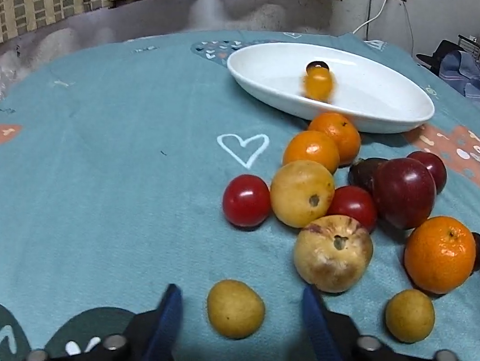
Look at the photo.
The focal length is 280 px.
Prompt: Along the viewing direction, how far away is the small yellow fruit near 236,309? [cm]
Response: About 11.1 centimetres.

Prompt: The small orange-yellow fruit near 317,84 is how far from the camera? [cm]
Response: About 26.3 centimetres.

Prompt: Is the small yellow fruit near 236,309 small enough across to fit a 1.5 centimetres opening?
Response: Nope.

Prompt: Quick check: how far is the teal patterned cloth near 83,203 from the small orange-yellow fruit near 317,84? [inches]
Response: About 9.8 inches.

